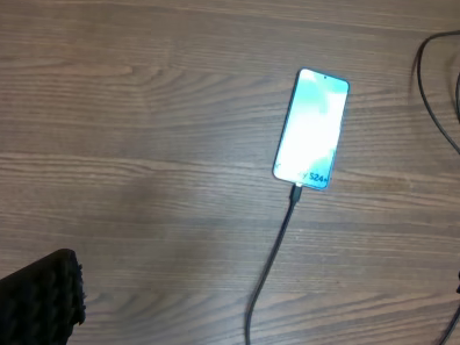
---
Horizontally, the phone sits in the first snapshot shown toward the right.
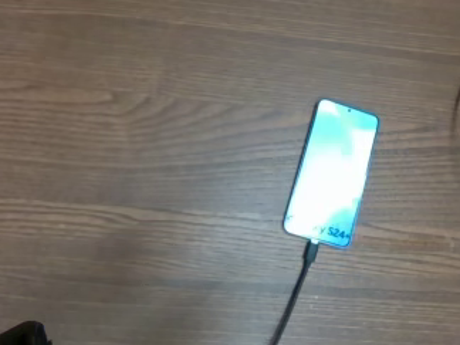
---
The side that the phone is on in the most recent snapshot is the right.
